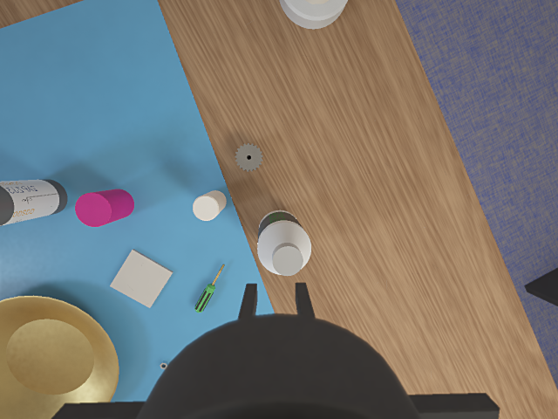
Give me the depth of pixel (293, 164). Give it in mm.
Its depth is about 371 millimetres.
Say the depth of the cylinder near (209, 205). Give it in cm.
It's about 30.2 centimetres away.
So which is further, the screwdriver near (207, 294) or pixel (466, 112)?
Pixel (466, 112), it's more distant.
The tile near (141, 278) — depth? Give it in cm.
Approximately 37.5 centimetres.
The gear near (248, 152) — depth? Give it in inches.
Close to 13.5 inches.
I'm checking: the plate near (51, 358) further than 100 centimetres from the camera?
Nope.
